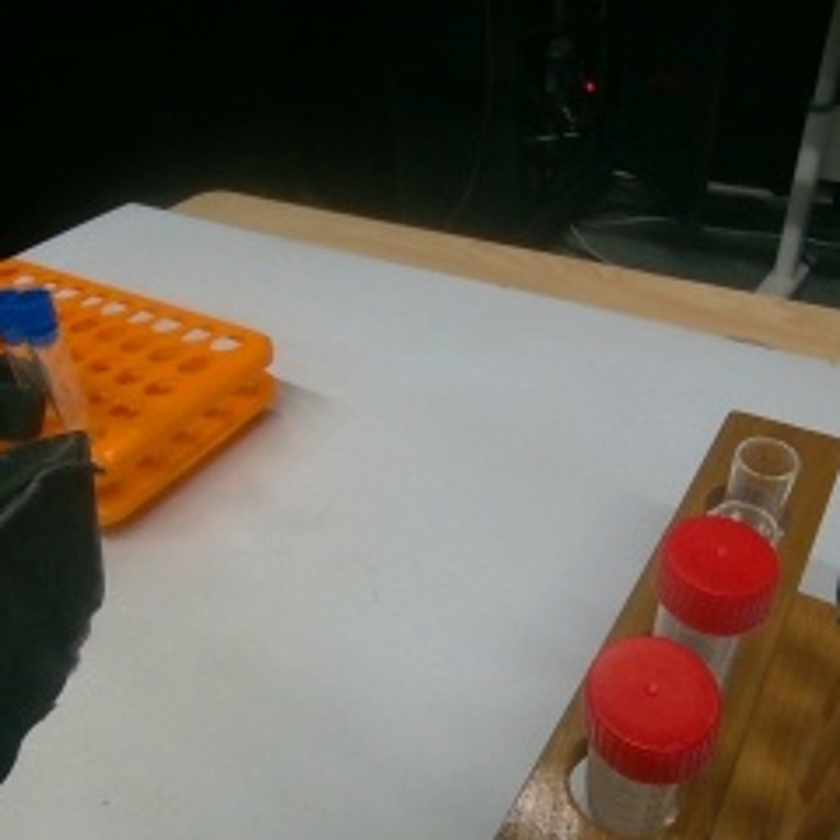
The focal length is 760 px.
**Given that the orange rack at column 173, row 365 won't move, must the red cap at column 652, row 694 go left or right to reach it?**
left

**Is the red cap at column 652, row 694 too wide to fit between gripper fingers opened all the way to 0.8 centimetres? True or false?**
True.

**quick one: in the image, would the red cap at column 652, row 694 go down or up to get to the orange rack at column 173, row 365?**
up

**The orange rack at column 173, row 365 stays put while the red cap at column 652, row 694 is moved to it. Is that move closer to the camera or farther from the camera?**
farther

